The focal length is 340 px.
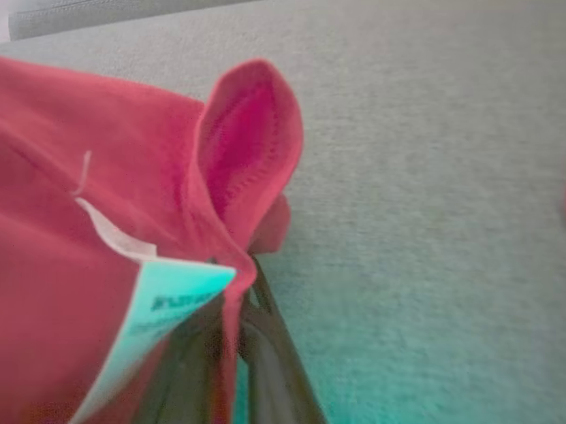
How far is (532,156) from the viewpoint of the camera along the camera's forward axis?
0.150 m

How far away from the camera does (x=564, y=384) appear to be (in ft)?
0.338

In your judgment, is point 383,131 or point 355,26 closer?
point 383,131

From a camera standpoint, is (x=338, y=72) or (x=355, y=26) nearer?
(x=338, y=72)

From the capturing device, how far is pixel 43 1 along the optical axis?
411 mm

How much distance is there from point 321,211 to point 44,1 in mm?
511

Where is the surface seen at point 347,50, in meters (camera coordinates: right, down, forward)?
(0.035, -0.090, 0.202)

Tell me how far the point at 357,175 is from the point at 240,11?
17.9 centimetres

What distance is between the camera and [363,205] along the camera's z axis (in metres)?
0.138

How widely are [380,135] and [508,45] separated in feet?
0.330

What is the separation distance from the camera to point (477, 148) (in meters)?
0.153

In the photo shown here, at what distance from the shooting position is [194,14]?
0.262m

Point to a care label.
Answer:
[171,299]

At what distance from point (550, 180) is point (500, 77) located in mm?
65

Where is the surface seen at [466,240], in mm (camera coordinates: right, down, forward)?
(64, 10, 129)

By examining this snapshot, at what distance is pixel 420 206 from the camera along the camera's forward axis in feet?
0.449

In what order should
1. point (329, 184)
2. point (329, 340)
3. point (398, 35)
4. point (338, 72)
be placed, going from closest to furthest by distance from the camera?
point (329, 340) < point (329, 184) < point (338, 72) < point (398, 35)

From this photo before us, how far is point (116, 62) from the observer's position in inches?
8.60
